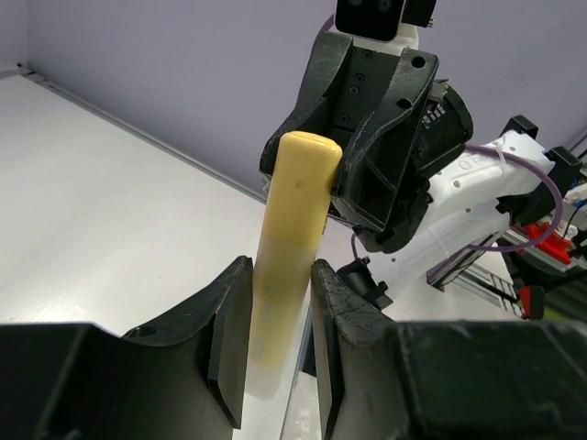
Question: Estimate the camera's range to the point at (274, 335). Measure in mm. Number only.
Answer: 153

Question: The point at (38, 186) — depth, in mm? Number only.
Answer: 545

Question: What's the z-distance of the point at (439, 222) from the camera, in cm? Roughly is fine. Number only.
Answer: 48

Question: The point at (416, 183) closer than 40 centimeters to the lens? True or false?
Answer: True.

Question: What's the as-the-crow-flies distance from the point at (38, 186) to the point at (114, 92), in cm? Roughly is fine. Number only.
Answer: 31

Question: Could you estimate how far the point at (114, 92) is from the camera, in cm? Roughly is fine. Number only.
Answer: 76

